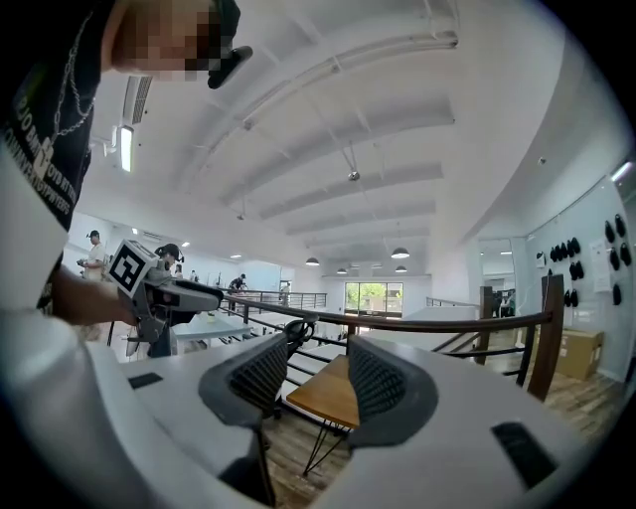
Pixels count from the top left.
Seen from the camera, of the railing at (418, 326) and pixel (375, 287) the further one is pixel (375, 287).
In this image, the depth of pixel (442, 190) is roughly 9.0 feet.
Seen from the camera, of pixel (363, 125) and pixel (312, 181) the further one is pixel (312, 181).
